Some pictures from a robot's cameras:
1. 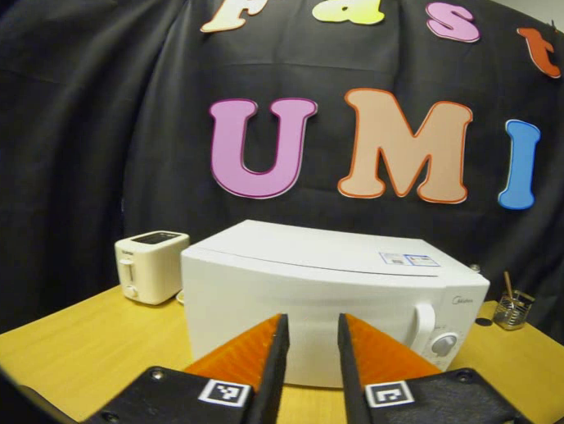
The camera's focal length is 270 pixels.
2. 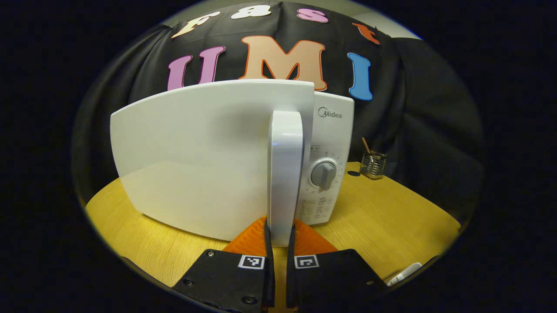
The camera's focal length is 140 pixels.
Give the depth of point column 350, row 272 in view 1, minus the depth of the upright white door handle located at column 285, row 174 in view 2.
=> 0.210 m
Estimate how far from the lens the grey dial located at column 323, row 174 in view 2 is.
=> 0.166 m
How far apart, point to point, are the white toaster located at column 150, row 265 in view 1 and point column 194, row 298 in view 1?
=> 0.296 m
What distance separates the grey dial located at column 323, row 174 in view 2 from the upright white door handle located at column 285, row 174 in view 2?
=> 0.103 m
